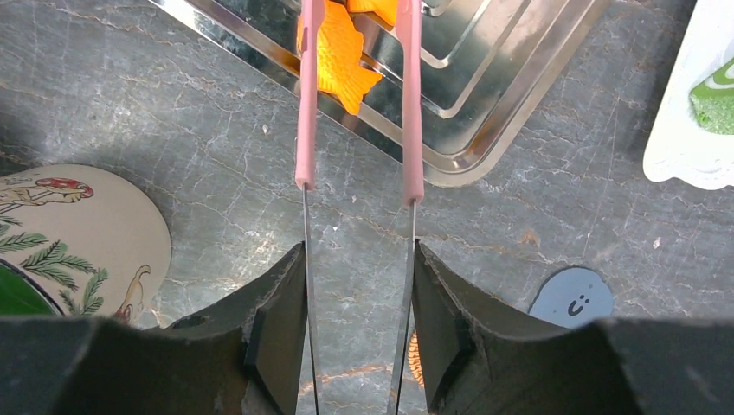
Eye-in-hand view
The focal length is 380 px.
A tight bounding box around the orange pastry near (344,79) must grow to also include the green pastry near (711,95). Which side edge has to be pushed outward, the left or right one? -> right
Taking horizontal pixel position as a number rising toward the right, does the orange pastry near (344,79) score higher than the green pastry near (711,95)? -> no
